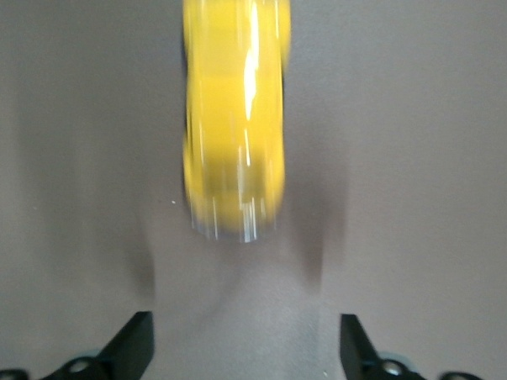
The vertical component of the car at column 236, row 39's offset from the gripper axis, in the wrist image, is 129mm up.
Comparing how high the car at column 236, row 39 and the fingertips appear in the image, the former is higher.
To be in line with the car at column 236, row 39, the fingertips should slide 3mm left.
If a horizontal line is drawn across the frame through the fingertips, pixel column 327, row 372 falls below it.
